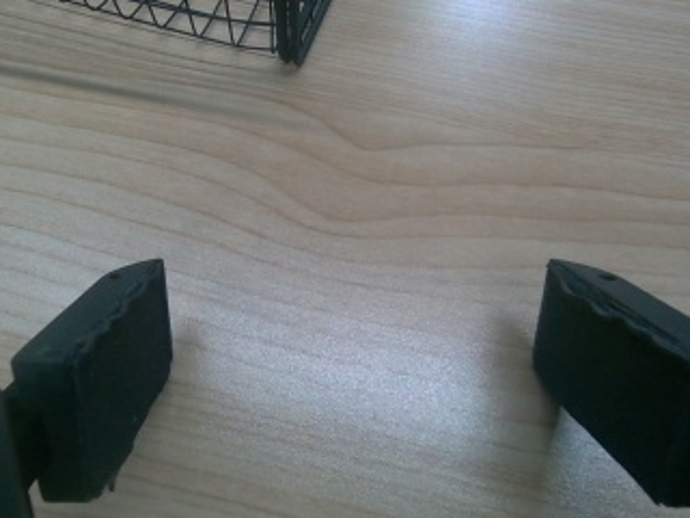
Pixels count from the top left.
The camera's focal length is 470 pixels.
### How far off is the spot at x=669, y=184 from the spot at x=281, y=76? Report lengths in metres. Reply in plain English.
Measured point to point, the spot at x=281, y=76 and the spot at x=669, y=184 are 0.117 metres apart.

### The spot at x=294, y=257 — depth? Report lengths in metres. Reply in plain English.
From the viewpoint of this photo, the spot at x=294, y=257 is 0.119 metres away.

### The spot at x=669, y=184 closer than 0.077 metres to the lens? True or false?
false

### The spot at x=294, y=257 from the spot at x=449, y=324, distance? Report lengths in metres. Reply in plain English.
The segment joining the spot at x=294, y=257 and the spot at x=449, y=324 has a length of 0.041 metres.

